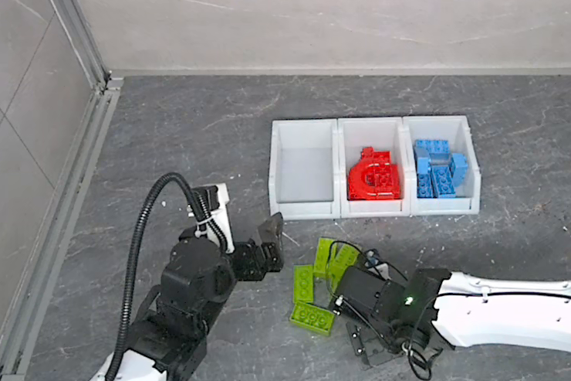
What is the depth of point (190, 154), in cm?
109.8
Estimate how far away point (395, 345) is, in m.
0.68
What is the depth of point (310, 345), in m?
0.86
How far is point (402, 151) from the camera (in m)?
1.01
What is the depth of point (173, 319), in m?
0.65
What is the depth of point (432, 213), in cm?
99.0
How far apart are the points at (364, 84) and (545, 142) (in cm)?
39.1
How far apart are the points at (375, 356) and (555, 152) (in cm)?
57.3
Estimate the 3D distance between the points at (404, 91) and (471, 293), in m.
0.68
